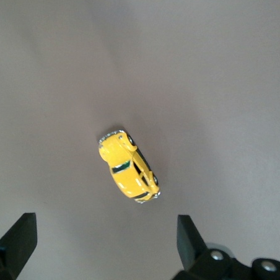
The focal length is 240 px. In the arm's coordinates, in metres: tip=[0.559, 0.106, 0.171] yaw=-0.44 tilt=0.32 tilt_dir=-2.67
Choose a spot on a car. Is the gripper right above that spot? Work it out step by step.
Car: at (128, 166)
Going straight down, the gripper lands at: (140, 132)
Offset right in the picture ≈ -0.010 m
Offset up in the picture ≈ -0.035 m
Picture right, in the arm's axes = (cos(yaw), sin(yaw)) = (cos(-0.44), sin(-0.44)) = (0.905, -0.426)
Picture up, in the arm's axes = (-sin(yaw), cos(yaw)) = (0.426, 0.905)
Move = offset right × picture right + offset up × picture up = -0.010 × (0.905, -0.426) + (-0.035) × (0.426, 0.905) = (-0.024, -0.027) m
New position = tip + move = (0.559, 0.106) + (-0.024, -0.027) = (0.535, 0.079) m
Length of the move = √((-0.024)² + (-0.027)²) = 0.036 m
Lined up (within 0.02 m)? 0.036 ≥ 0.02, so no
